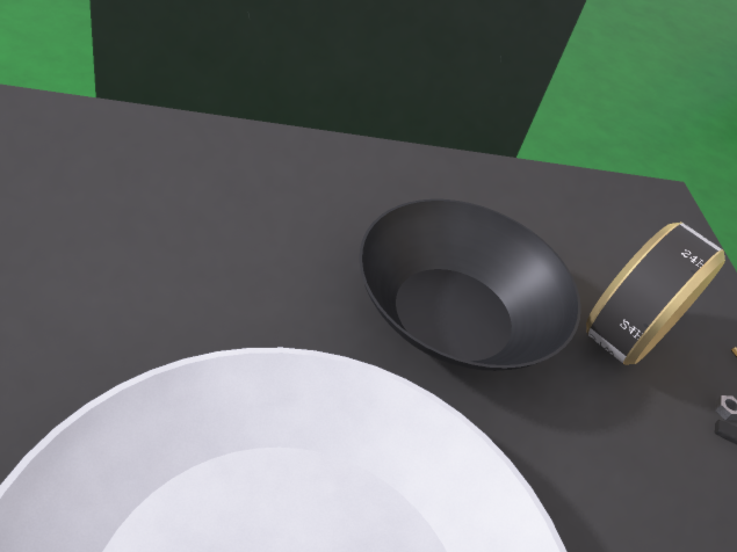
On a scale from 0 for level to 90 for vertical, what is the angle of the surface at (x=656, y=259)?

32°.

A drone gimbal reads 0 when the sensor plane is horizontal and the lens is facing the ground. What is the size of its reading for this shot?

46°.

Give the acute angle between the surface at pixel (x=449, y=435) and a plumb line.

59°.

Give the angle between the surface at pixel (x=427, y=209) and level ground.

62°.

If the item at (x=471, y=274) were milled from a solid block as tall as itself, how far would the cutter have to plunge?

3 centimeters.

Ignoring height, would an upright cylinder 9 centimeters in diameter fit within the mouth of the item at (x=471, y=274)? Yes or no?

Yes.

